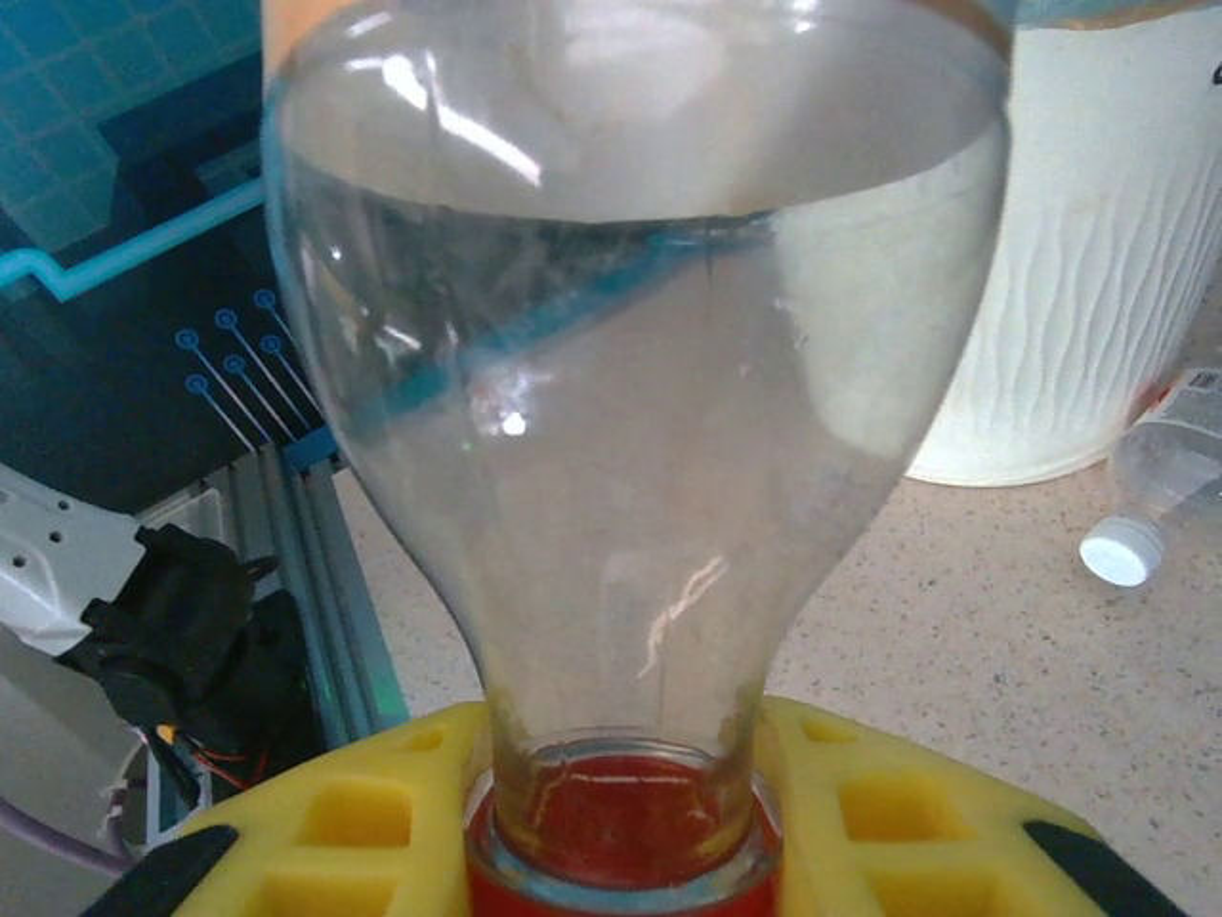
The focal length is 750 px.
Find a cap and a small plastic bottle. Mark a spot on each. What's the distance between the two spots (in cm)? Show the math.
Cap: at (1121, 549), depth ≈ 35.3 cm
Small plastic bottle: at (1165, 467), depth ≈ 36.7 cm
Gap across the image ≈ 5.0 cm
Depth gap = 36.7 - 35.3 = 1.4 cm
Total distance = sqrt(gap across the image^2 + depth gap^2) = sqrt(5.0^2 + 1.4^2) = 5.2 cm
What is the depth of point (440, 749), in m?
0.077
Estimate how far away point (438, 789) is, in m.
0.069
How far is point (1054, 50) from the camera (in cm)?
26.6
